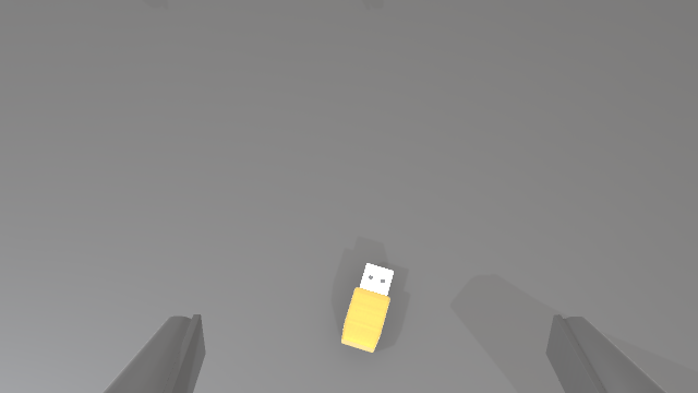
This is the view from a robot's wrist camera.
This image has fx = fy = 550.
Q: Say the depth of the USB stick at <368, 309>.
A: It's 223 millimeters away.
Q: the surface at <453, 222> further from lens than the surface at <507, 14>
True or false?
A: False
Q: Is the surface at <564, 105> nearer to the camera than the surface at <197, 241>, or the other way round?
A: The surface at <197, 241> is the nearer one.
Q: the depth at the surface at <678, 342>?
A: Maybe 231 millimeters.
